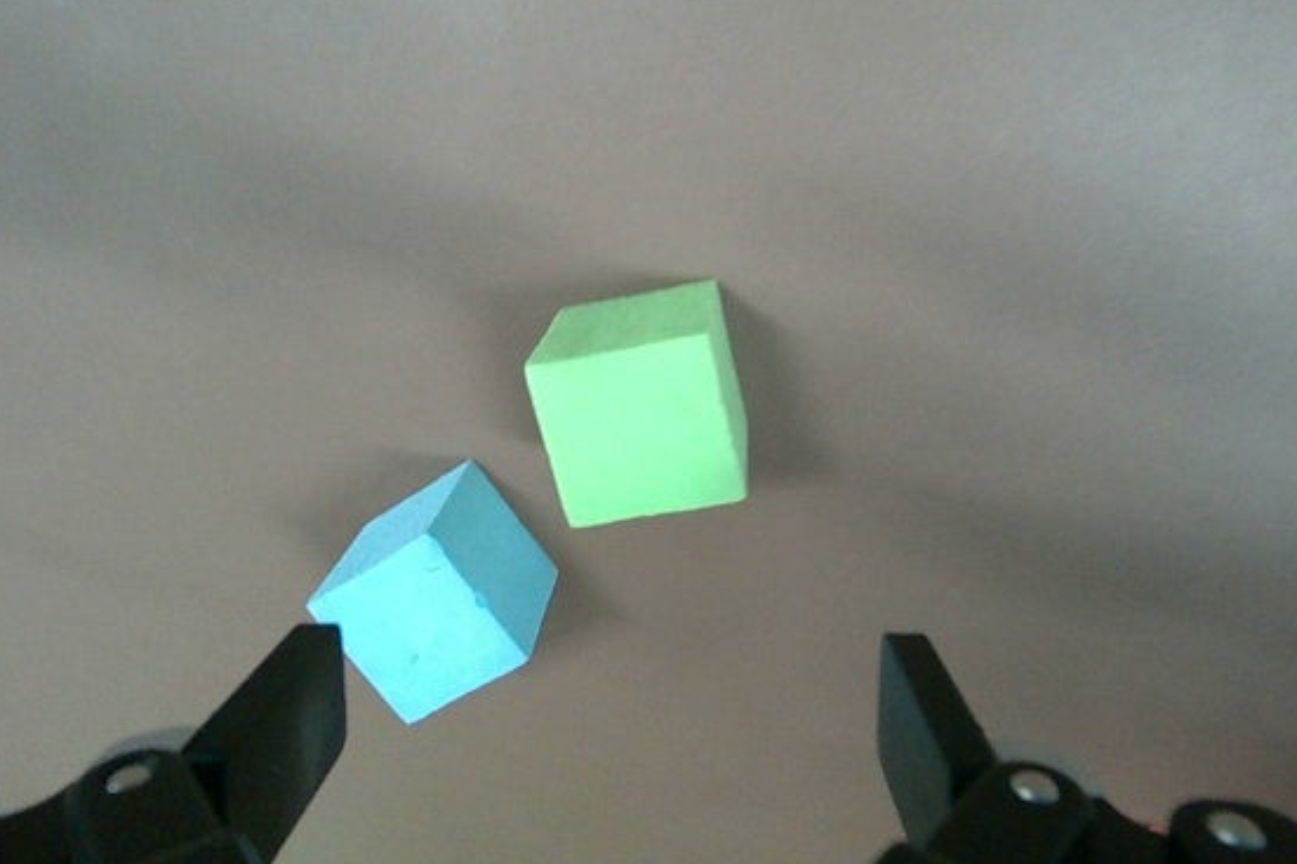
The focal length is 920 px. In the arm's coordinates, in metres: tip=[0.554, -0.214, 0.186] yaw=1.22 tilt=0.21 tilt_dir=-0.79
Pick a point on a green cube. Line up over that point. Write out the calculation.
Green cube: at (634, 394)
Going straight down, the gripper lands at: (676, 414)
Gap right in the image ≈ -0.013 m
Gap up in the image ≈ 0.007 m
Image right, in the arm's axes = (cos(yaw), sin(yaw)) = (cos(1.22), sin(1.22)) = (0.344, 0.939)
Image up, in the arm's axes = (-sin(yaw), cos(yaw)) = (-0.939, 0.344)
Move = gap right × image right + gap up × image up = -0.013 × (0.344, 0.939) + 0.007 × (-0.939, 0.344) = (-0.011, -0.010) m
New position = tip + move = (0.554, -0.214) + (-0.011, -0.010) = (0.543, -0.224) m
Distance to move = √((-0.011)² + (-0.010)²) = 0.015 m
Lined up before the move (within 0.02 m)? 0.015 < 0.02, so yes
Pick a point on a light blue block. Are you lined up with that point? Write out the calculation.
Light blue block: at (436, 596)
Going straight down, the gripper lands at: (676, 414)
Gap right in the image ≈ -0.086 m
Gap up in the image ≈ -0.072 m
Image right, in the arm's axes = (cos(yaw), sin(yaw)) = (cos(1.22), sin(1.22)) = (0.344, 0.939)
Image up, in the arm's axes = (-sin(yaw), cos(yaw)) = (-0.939, 0.344)
Move = gap right × image right + gap up × image up = -0.086 × (0.344, 0.939) + (-0.072) × (-0.939, 0.344) = (0.038, -0.106) m
New position = tip + move = (0.554, -0.214) + (0.038, -0.106) = (0.592, -0.320) m
Distance to move = √(0.038² + (-0.106)²) = 0.113 m
Lined up (within 0.02 m)? 0.113 ≥ 0.02, so no
